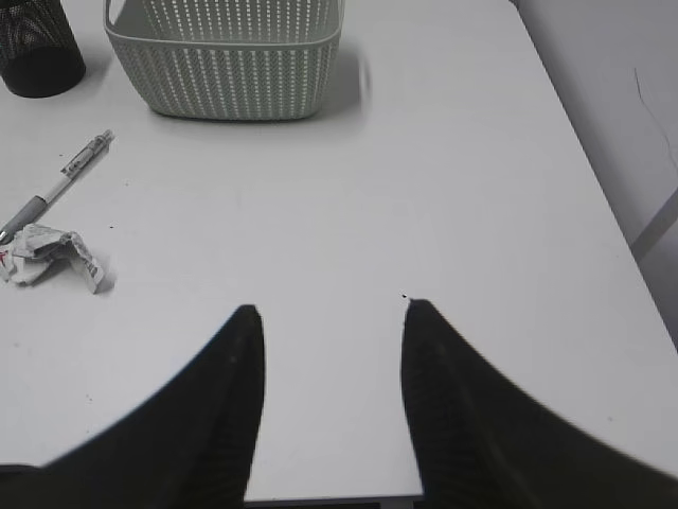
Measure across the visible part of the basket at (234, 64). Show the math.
Physical size: about 18.2 cm
Opposite edges: (120, 60), (334, 60)
Size in pixels = 334 - 120 = 214 px
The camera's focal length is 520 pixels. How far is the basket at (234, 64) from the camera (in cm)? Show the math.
Depth = focal length * physical size / size in pixels = 520 * 18.2 / 214 = 44.2 cm
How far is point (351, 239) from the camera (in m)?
0.412
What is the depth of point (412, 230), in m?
0.420
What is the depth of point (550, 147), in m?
0.486
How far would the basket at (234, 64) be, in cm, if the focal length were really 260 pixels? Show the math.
Depth = focal length * physical size / size in pixels = 260 * 18.2 / 214 = 22.1 cm
